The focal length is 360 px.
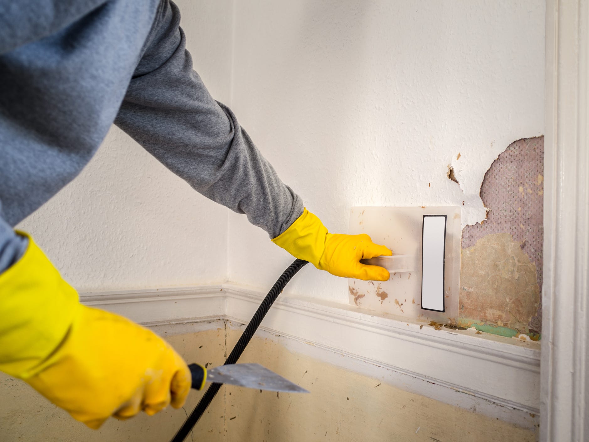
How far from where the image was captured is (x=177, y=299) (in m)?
1.31

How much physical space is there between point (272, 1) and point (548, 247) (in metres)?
1.16

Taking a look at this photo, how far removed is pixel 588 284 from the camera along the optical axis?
0.57 meters

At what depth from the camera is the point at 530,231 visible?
0.71 m

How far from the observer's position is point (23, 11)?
0.37 metres

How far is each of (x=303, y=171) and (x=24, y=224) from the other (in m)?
0.83

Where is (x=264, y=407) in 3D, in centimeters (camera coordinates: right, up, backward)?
(-10, -63, -122)

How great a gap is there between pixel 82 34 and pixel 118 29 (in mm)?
44

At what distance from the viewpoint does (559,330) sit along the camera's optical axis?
1.95 ft

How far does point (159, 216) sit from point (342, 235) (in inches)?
27.7

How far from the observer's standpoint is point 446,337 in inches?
30.8

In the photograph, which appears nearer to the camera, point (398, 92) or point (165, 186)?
point (398, 92)

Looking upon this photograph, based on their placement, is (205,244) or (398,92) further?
(205,244)

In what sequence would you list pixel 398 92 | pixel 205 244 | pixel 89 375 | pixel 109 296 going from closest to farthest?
pixel 89 375 < pixel 398 92 < pixel 109 296 < pixel 205 244

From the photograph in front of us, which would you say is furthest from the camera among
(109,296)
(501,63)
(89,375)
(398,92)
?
(109,296)

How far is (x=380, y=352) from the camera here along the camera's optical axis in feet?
3.00

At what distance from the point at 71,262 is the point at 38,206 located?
0.71 meters

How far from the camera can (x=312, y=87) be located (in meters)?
1.13

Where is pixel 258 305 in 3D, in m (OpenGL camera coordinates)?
(-0.12, -0.29, -1.26)

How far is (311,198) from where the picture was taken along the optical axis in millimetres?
1138

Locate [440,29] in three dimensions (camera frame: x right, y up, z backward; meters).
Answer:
(0.34, 0.45, -0.84)

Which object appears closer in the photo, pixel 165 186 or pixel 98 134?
pixel 98 134

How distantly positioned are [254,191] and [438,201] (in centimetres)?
43
